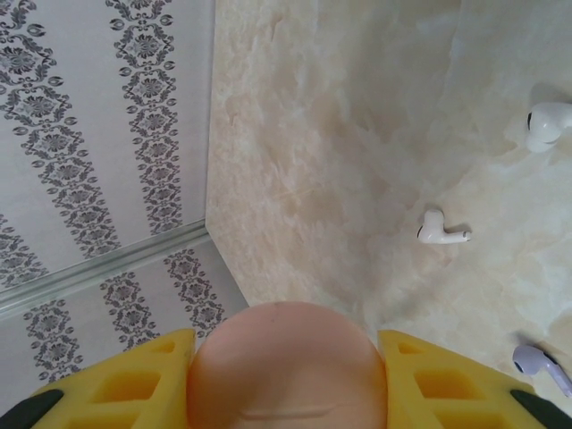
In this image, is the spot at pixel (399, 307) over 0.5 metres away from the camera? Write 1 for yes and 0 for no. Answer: 0
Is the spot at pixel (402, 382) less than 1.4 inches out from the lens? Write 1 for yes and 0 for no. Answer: 0
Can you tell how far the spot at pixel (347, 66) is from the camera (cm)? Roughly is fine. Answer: About 25 centimetres.
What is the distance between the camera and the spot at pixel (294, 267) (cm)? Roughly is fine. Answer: About 45 centimetres.
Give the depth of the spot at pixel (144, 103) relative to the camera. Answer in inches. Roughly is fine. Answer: About 19 inches.
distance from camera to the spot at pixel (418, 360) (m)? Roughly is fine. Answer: About 0.07 metres.
